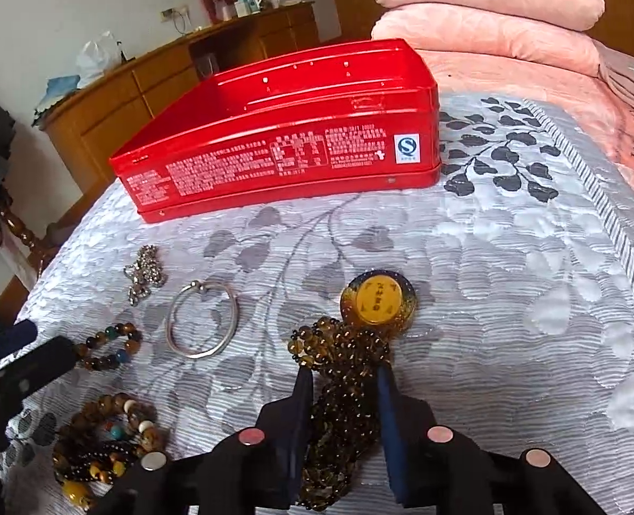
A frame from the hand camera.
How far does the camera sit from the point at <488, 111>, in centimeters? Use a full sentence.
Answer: The range from the camera to the point at <488, 111> is 27.7 cm.
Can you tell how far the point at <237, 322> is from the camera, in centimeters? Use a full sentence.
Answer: The camera is separated from the point at <237, 322> by 16.2 cm.
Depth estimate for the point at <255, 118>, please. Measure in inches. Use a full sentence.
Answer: Looking through the camera, the point at <255, 118> is about 7.3 in away.
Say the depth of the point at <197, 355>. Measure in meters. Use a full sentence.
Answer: In camera coordinates, the point at <197, 355> has a depth of 0.154 m.
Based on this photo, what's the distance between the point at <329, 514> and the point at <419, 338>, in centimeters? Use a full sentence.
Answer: The estimated distance from the point at <419, 338> to the point at <329, 514> is 8.1 cm.
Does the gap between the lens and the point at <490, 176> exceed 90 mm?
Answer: yes
